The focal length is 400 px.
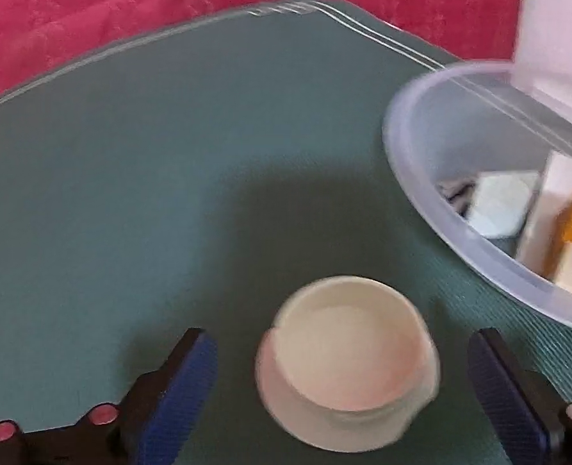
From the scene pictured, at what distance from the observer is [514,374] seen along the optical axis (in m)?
0.078

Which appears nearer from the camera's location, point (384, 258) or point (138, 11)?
point (384, 258)

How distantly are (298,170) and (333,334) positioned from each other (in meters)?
0.116

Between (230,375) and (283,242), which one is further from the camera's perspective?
(283,242)

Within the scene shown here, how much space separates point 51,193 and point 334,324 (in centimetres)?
20.8

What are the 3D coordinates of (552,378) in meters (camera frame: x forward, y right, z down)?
(0.121, 0.102, 0.059)

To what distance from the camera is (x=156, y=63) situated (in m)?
0.352

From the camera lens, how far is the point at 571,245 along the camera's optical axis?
4.59 inches

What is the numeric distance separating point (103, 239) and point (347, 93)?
0.647ft

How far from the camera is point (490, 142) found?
0.723 ft

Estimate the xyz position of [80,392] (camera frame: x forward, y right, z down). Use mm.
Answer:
(138, -87, 65)

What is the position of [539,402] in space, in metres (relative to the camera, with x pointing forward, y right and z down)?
(0.067, 0.053, 0.038)

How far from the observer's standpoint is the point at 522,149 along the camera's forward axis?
8.49 inches

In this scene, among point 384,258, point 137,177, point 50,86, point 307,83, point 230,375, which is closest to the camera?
point 230,375

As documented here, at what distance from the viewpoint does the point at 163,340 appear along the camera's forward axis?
0.154 m

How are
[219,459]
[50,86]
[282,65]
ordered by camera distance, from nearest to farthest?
[219,459]
[282,65]
[50,86]

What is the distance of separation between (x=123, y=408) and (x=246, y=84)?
27.2 centimetres

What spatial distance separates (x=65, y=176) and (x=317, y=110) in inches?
7.16

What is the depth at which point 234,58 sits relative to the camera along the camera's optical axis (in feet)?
1.110

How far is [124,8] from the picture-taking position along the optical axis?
409mm

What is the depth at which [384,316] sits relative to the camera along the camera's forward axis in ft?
0.417

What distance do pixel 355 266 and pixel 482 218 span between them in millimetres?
61

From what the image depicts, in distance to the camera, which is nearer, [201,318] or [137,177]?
[201,318]
